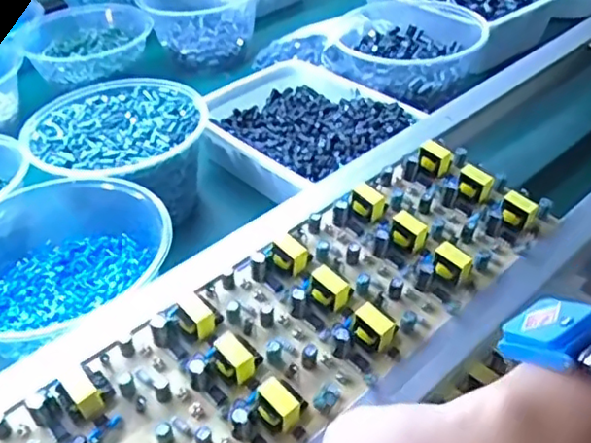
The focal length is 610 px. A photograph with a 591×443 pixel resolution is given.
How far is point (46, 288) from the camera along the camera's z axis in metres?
0.42

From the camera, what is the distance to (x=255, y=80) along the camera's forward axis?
0.62 meters

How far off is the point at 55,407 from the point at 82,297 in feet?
0.41

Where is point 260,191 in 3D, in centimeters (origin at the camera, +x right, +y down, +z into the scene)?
(-3.1, -2.6, 53.6)

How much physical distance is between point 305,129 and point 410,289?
257mm

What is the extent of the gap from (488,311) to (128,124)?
321 millimetres

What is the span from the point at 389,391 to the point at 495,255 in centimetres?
12.1

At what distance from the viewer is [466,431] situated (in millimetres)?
219

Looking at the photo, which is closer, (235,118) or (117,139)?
(117,139)

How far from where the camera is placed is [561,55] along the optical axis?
1.808 ft

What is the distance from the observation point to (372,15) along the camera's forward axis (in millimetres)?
738

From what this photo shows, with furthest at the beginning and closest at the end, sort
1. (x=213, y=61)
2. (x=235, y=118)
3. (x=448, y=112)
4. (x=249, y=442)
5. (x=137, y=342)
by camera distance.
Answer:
(x=213, y=61) > (x=235, y=118) > (x=448, y=112) > (x=137, y=342) > (x=249, y=442)

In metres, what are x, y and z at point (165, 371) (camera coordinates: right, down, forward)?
(-0.068, 0.078, 0.319)

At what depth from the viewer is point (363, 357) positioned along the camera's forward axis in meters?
0.33

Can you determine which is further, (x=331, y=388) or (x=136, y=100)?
(x=136, y=100)

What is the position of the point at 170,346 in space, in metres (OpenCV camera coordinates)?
(-0.067, 0.067, 0.329)

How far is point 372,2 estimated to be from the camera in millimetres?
736

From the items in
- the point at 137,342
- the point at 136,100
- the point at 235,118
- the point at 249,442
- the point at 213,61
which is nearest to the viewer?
the point at 249,442

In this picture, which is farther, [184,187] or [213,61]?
[213,61]

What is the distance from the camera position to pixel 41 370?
0.30 metres

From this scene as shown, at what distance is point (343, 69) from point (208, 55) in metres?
0.18

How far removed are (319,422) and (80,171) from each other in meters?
0.25

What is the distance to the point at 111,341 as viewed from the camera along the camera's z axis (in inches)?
12.51
